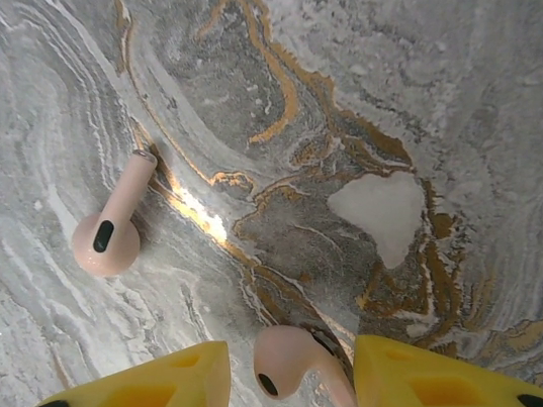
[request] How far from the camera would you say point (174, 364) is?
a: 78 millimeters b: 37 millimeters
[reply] a
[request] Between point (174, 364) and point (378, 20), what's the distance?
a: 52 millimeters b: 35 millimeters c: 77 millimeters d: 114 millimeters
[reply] c
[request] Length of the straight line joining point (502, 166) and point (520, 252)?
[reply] 19 millimeters.
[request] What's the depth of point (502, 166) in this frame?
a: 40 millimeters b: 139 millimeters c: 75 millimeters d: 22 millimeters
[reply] c
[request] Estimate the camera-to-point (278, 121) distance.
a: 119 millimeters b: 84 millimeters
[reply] b
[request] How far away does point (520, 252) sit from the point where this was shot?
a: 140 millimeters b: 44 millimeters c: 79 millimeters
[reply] c
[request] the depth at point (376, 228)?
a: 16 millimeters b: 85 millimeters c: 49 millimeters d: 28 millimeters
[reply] b
